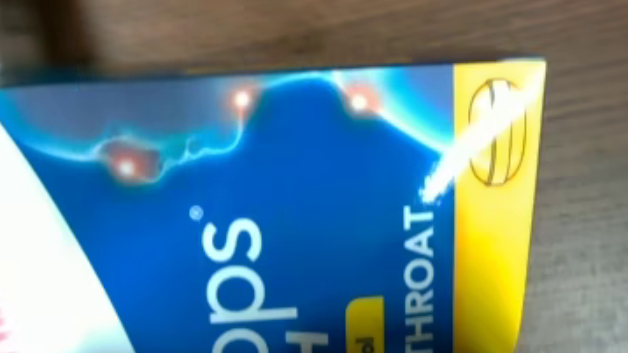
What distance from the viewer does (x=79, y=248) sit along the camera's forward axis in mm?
75

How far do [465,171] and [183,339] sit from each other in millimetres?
45

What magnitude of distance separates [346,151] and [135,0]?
99 mm

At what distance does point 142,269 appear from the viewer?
0.248ft

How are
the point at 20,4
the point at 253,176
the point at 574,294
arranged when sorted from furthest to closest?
1. the point at 574,294
2. the point at 20,4
3. the point at 253,176

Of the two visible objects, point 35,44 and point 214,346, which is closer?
point 214,346

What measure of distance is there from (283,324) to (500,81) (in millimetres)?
44

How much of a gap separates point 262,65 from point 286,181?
0.082 meters

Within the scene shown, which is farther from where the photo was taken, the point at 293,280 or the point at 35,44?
the point at 35,44

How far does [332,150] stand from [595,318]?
13.3cm

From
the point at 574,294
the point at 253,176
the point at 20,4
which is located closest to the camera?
the point at 253,176

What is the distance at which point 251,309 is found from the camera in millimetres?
78

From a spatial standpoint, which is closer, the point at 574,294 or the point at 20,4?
the point at 20,4

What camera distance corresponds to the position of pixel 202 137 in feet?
0.239

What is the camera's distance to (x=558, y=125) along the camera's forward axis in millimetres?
155

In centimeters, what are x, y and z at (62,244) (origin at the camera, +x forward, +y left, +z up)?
(7.5, 3.4, -0.9)

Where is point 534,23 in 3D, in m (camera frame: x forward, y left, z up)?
(0.149, -0.057, 0.039)

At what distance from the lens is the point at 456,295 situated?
0.080 m

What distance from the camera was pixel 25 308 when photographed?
76mm

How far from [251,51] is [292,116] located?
8.2 cm

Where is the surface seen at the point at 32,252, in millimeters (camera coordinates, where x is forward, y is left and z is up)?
(75, 38, -10)

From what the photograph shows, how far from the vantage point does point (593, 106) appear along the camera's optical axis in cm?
15.4

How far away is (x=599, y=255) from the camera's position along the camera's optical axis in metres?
0.165
